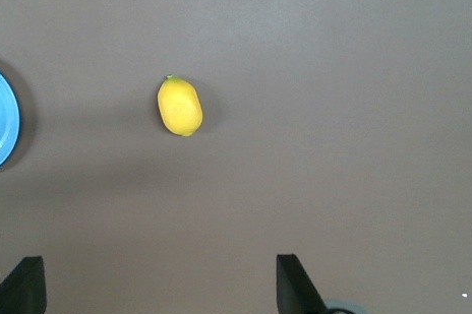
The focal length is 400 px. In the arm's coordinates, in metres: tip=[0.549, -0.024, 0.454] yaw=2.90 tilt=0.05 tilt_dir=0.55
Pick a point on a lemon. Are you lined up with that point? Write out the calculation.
Lemon: pixel (179, 106)
Spot straight below the gripper: (186, 117)
Offset right in the picture ~ -0.009 m
Offset up in the picture ~ 0.016 m
Picture right, in the arm's axes = (cos(yaw), sin(yaw)) = (cos(2.90), sin(2.90)) = (-0.971, 0.239)
Picture up, in the arm's axes = (-sin(yaw), cos(yaw)) = (-0.239, -0.971)
Move = offset right * picture right + offset up * picture up = -0.009 * (-0.971, 0.239) + 0.016 * (-0.239, -0.971) = (0.005, -0.018) m
Target = tip + move = (0.549, -0.024) + (0.005, -0.018) = (0.554, -0.042) m
Distance to move = sqrt(0.005**2 + (-0.018)**2) = 0.019 m
Lined up (within 0.02 m)? 0.019 < 0.02, so yes
